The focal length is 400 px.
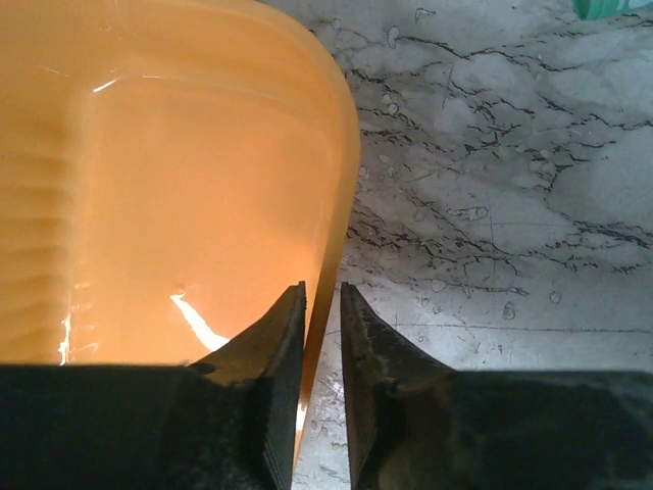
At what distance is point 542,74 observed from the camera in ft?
0.580

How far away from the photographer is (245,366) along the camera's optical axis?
7.6 cm

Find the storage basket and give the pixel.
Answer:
(343, 153)

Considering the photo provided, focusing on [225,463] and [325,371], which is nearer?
[225,463]

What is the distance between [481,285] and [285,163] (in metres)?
0.111

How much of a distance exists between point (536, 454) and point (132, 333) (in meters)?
0.228

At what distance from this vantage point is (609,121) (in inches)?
6.92

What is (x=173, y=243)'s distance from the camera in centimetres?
20.7

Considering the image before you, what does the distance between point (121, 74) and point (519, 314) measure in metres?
0.227

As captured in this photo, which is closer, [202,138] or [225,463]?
[225,463]

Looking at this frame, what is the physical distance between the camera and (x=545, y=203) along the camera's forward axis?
0.184m

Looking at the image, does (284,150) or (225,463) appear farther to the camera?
(284,150)

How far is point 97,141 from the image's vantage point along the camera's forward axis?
0.205 m

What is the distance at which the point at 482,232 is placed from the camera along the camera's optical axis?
0.622 feet

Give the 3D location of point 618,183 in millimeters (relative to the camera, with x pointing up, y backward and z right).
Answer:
(29, -179, 131)

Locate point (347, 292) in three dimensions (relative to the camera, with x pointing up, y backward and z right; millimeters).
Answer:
(-15, -130, 6)

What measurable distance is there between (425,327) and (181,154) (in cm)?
14.9

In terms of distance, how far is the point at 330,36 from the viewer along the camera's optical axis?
18.7 centimetres
